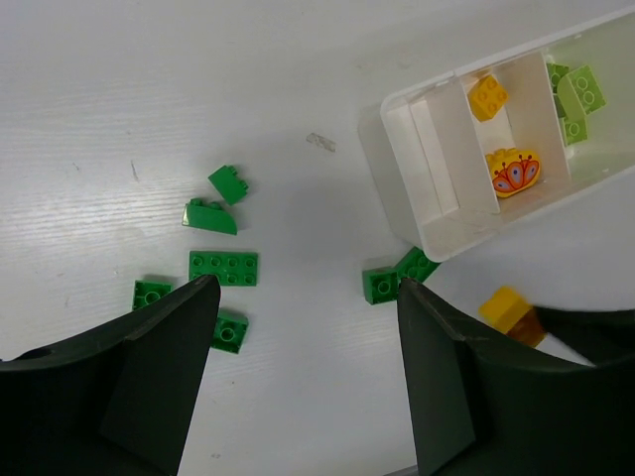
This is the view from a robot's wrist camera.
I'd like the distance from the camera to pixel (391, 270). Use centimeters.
About 41 centimeters.
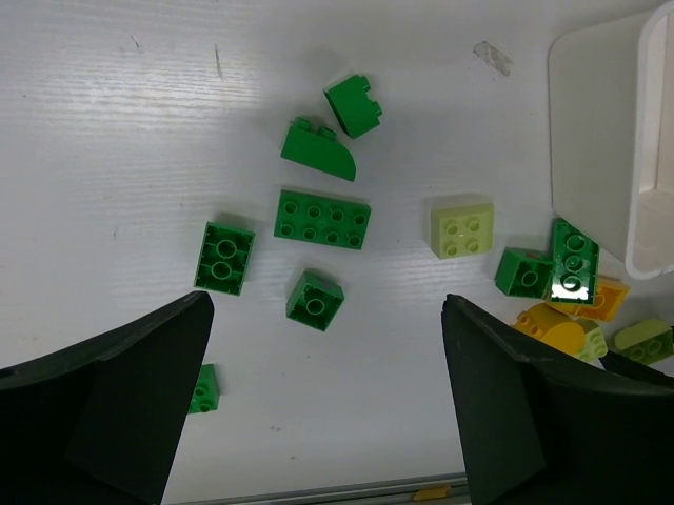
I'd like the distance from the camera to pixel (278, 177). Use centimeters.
About 28 centimeters.
